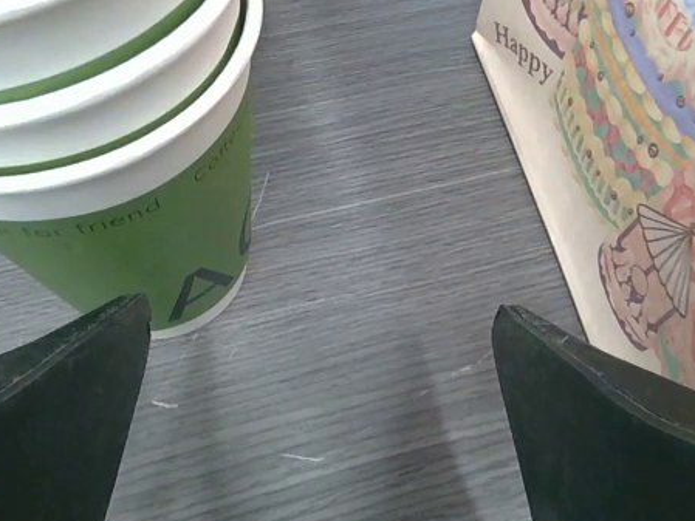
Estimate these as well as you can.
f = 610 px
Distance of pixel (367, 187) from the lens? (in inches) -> It's 9.3 inches away.
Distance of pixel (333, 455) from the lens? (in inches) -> It's 7.4 inches away.
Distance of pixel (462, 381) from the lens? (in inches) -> It's 7.9 inches away.
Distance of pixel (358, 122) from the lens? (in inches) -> It's 9.9 inches away.
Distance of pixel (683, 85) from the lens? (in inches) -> It's 6.0 inches away.
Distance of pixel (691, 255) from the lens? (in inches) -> It's 6.2 inches away.
